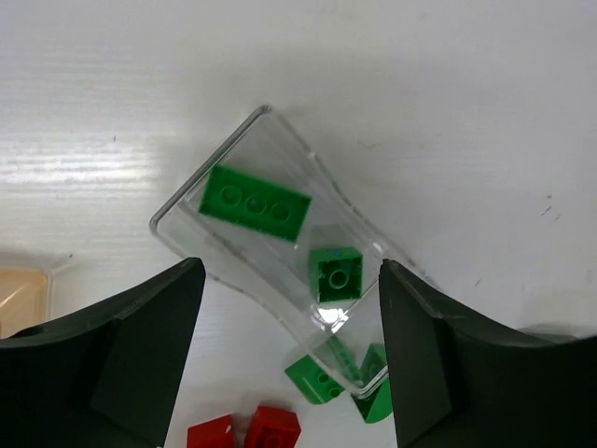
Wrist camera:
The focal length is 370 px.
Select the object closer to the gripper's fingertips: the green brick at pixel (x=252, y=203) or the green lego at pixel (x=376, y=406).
the green brick
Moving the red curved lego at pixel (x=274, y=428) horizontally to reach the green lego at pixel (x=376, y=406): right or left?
right
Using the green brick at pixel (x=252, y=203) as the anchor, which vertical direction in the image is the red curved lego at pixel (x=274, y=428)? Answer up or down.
down
